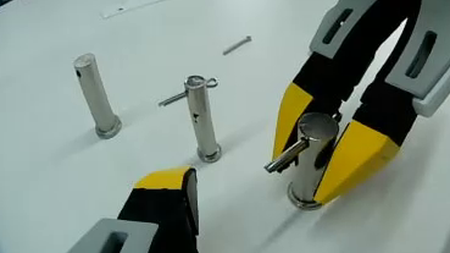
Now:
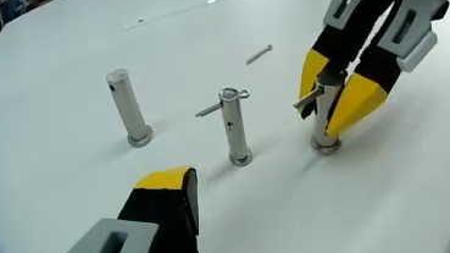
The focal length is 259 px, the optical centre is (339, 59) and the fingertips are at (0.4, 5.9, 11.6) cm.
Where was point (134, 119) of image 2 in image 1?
[102, 108]
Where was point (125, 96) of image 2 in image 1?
[93, 83]
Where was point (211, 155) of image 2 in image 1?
[179, 150]
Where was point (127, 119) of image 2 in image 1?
[95, 108]
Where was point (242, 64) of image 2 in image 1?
[218, 54]
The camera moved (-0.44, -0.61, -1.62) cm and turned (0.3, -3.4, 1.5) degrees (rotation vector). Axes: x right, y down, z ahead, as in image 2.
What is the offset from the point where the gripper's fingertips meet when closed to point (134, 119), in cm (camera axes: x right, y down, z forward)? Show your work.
Same point in image 1: (102, 108)
Lens distortion: too large to triangulate
Depth: about 15.5 cm
Right of the camera: about -16.4 cm
Down from the camera: about 4.8 cm
From the fingertips = (right, down, depth) - fingertips = (-16.4, 4.8, 15.5) - (0.4, 5.9, 11.6) = (-16.8, -1.1, 3.9) cm
Between the fingers? no
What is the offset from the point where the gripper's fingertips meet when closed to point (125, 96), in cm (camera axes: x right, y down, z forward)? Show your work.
Same point in image 1: (93, 83)
Lens distortion: too large to triangulate
Depth: about 14.4 cm
Right of the camera: about -16.1 cm
Down from the camera: about 2.8 cm
From the fingertips = (right, down, depth) - fingertips = (-16.1, 2.8, 14.4) - (0.4, 5.9, 11.6) = (-16.5, -3.1, 2.8) cm
Between the fingers? no
